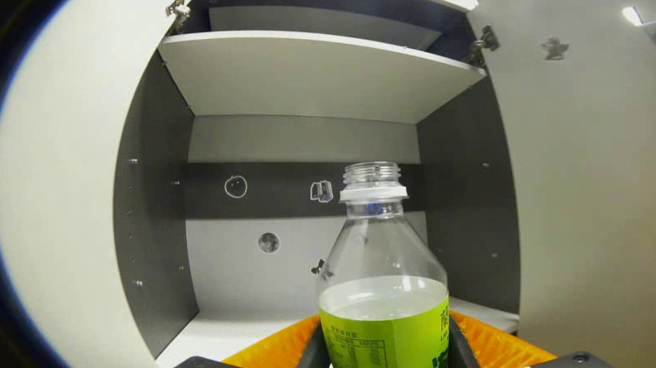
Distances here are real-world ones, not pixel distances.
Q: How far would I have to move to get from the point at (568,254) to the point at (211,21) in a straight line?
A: 28.9 in
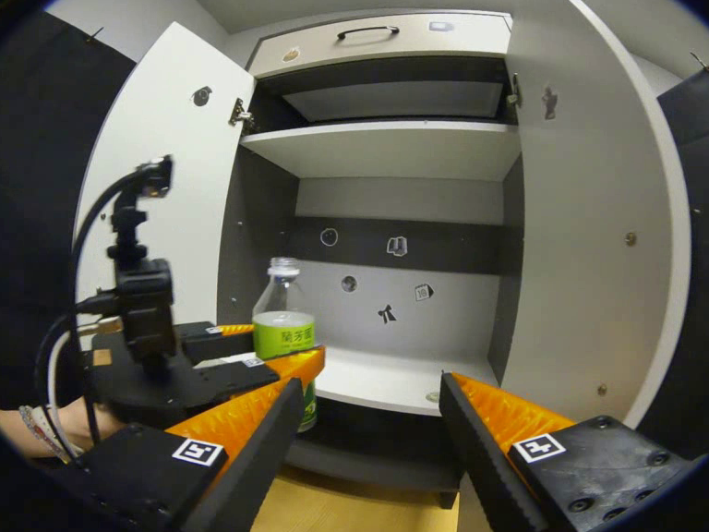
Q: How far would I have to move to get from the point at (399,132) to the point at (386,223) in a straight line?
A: 10.1 in
